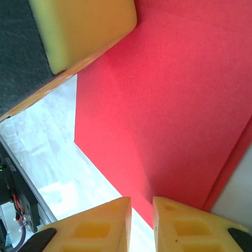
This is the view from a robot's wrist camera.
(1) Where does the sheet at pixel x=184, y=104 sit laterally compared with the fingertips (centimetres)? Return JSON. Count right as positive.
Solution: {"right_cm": 1.4}
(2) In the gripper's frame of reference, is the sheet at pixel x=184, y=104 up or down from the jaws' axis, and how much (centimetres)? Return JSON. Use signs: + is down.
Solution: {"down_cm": -4.9}
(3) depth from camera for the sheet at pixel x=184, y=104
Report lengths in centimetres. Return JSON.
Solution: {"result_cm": 7.0}
